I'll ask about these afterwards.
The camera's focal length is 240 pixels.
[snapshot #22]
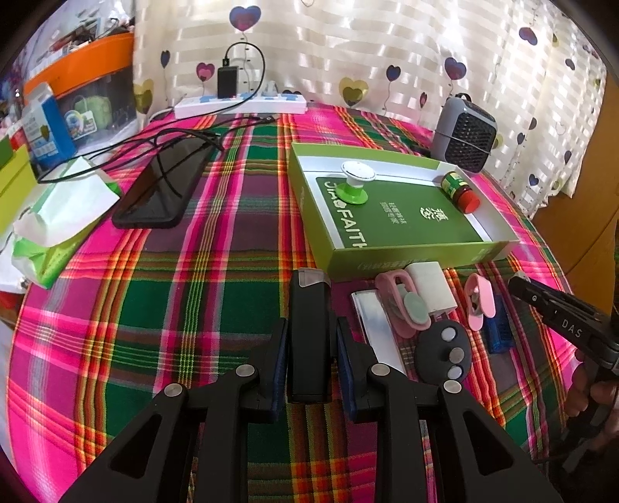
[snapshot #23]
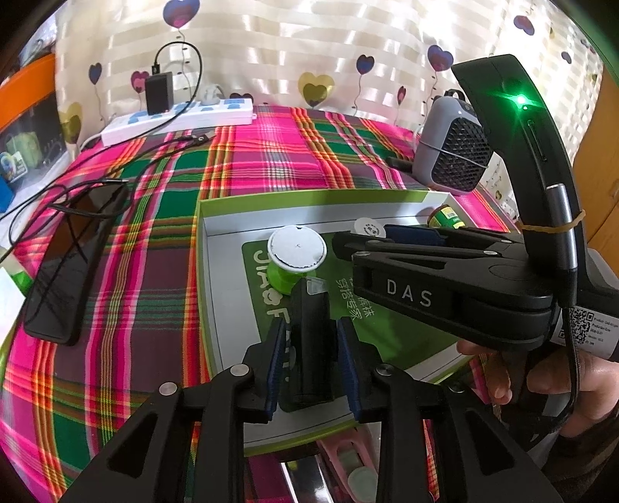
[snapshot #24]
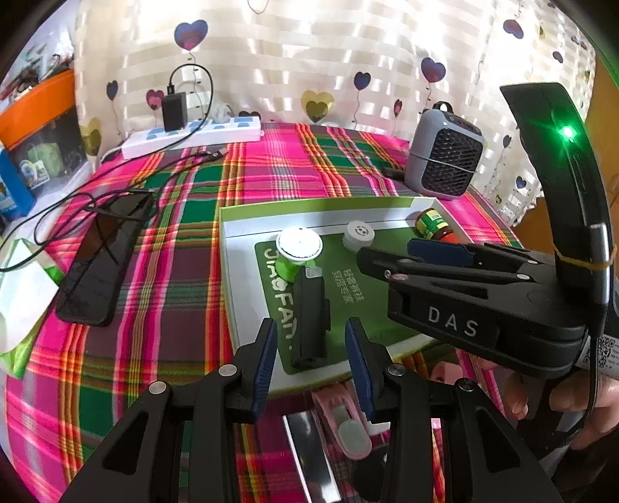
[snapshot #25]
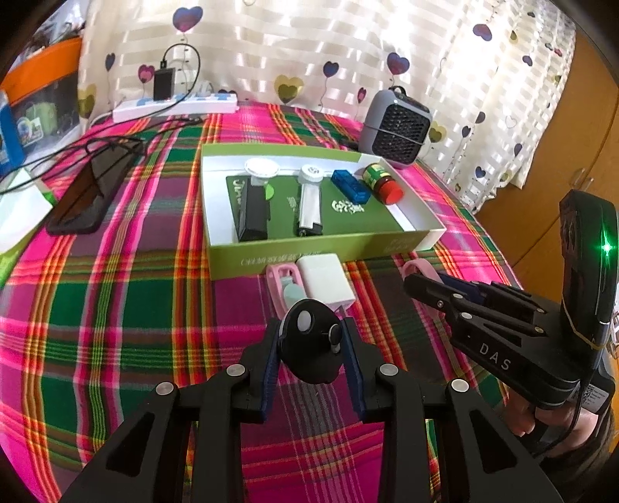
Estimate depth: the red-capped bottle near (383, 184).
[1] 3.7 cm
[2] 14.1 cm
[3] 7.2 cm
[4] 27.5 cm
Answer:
[4]
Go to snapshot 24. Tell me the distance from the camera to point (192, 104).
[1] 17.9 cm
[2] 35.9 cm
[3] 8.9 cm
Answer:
[2]
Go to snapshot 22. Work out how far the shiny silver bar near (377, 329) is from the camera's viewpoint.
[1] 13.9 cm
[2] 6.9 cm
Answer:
[1]
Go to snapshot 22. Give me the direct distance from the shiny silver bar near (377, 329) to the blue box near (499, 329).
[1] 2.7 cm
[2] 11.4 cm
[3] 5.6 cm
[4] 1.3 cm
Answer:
[2]
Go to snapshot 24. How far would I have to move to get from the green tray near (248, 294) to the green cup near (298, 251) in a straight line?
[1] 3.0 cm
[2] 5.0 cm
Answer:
[2]
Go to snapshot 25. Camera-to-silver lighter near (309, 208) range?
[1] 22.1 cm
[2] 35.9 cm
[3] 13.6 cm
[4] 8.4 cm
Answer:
[1]
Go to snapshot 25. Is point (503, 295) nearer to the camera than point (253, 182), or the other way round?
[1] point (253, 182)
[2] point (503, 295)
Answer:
[2]
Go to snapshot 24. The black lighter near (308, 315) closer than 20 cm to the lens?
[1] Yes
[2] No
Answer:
[1]
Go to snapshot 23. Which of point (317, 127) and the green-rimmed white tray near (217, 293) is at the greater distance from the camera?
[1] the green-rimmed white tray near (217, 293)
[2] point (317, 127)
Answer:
[2]
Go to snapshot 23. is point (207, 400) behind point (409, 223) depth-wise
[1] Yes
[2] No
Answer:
[2]
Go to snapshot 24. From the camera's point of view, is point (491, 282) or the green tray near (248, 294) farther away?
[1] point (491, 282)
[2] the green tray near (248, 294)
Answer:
[2]
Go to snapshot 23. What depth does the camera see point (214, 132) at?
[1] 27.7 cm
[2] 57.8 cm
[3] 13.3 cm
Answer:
[1]
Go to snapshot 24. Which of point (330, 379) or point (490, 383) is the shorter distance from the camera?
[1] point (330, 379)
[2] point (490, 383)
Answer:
[1]
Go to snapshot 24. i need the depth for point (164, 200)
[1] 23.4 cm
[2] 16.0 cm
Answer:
[1]
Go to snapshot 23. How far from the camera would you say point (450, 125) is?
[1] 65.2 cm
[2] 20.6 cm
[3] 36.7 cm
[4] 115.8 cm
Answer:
[2]
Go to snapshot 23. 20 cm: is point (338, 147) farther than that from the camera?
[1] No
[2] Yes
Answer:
[2]
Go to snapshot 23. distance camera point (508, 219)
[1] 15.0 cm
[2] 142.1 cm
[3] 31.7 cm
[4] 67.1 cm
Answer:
[3]
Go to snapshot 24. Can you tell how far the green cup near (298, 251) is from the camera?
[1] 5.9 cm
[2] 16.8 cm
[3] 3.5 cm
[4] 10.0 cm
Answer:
[2]
